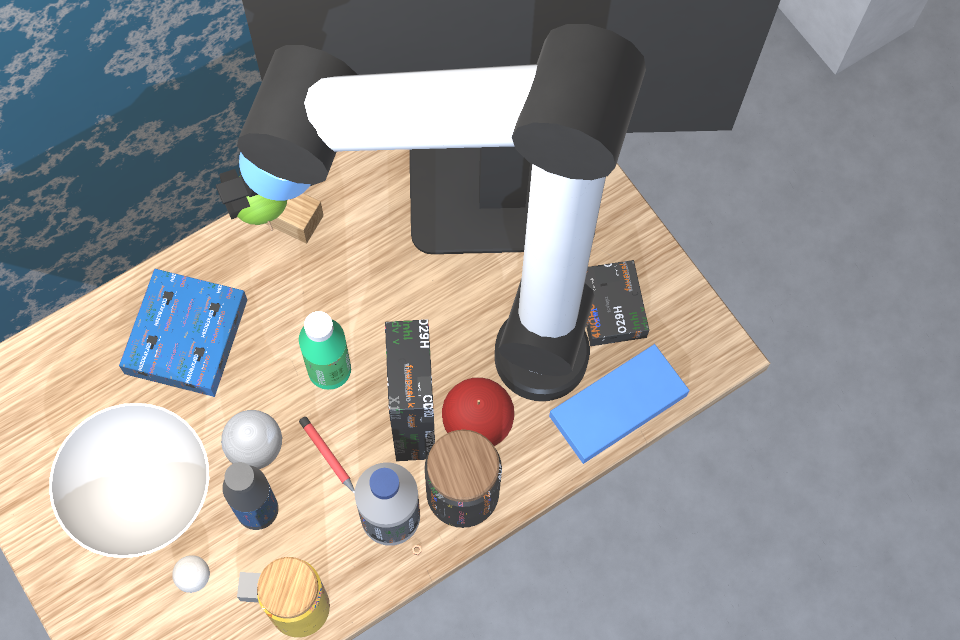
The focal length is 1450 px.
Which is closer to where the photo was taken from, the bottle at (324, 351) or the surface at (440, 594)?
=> The bottle at (324, 351)
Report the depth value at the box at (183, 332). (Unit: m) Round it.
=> 1.7 metres
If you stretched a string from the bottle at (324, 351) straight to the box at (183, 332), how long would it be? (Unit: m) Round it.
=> 0.2 metres
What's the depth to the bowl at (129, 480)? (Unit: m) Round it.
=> 1.6 metres
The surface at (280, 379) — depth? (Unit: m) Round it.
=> 1.7 metres
